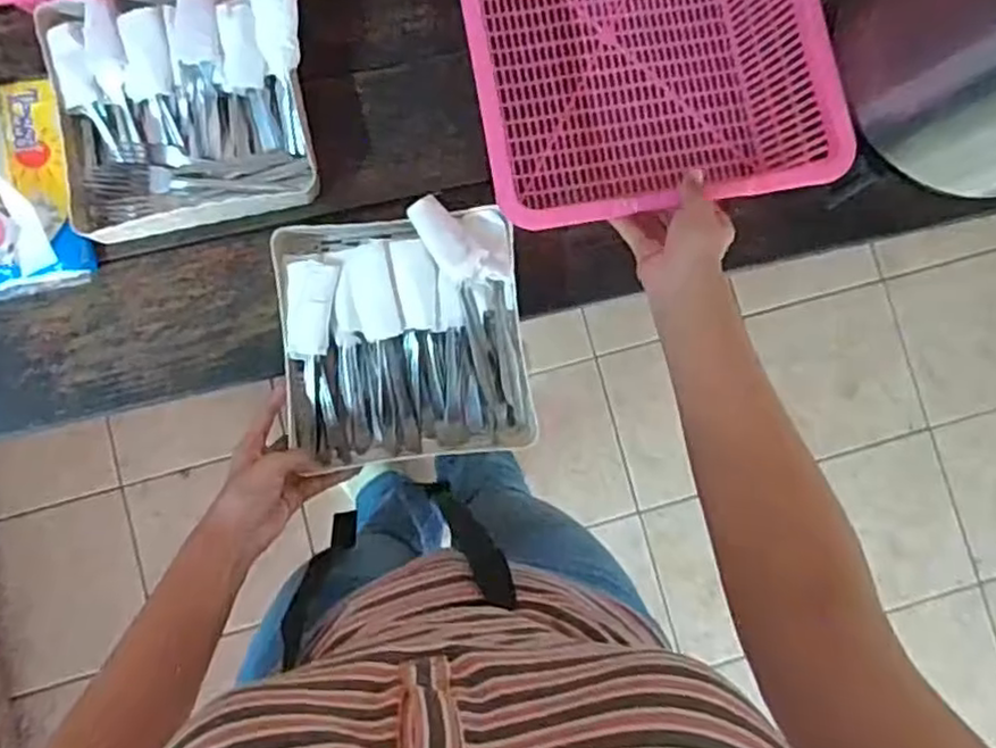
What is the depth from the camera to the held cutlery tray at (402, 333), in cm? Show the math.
Edges: (420, 199), (450, 454)
True size across the line of sight ≈ 22.5 cm
Apparent size = √((450 - 420)² + (454 - 199)²) = 257 px
Focal length ≈ 750 px
Depth = focal length · true size / apparent size = 750 · 22.5 / 257 = 65.7 cm
